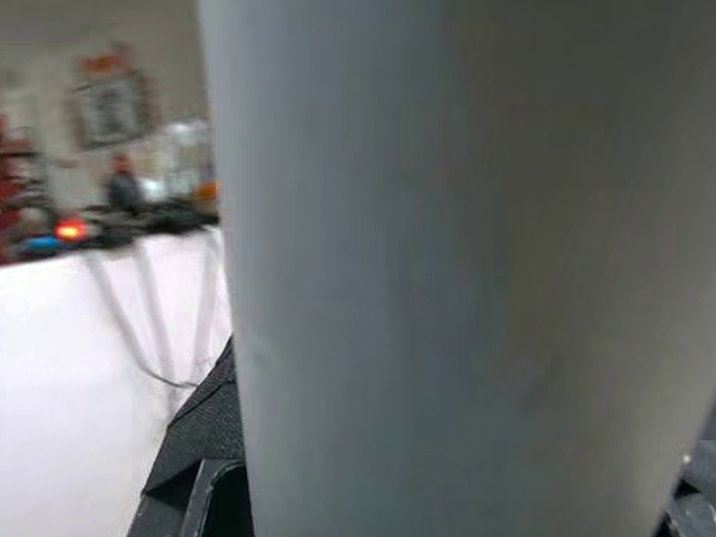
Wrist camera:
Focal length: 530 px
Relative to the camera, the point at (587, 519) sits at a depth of 6.2 centimetres.
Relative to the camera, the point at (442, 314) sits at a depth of 5.2 centimetres.
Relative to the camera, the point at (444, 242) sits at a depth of 5.0 centimetres.
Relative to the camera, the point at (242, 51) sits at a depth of 5.1 centimetres.
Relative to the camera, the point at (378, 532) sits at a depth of 6.2 centimetres.
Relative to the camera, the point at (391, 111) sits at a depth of 4.7 centimetres.
